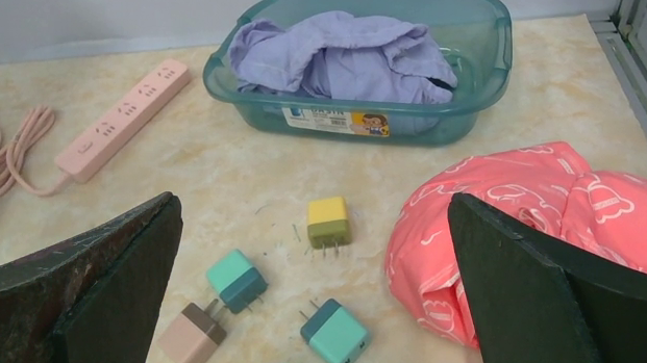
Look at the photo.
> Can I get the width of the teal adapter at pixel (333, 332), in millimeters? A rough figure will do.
Around 48 millimetres, I'd say.
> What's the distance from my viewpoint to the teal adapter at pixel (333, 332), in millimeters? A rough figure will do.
Maybe 368 millimetres.
